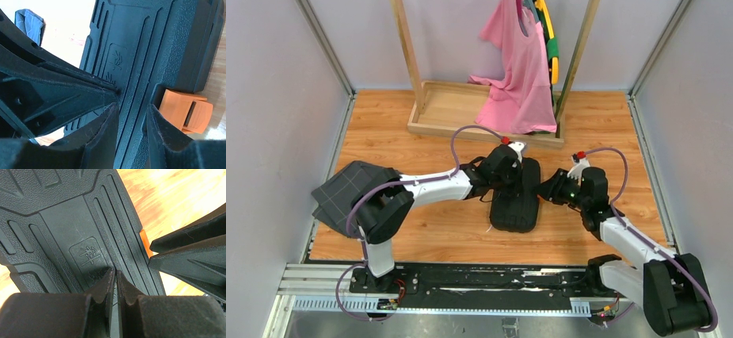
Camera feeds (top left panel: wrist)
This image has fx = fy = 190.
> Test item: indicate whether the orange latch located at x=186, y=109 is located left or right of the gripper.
Right
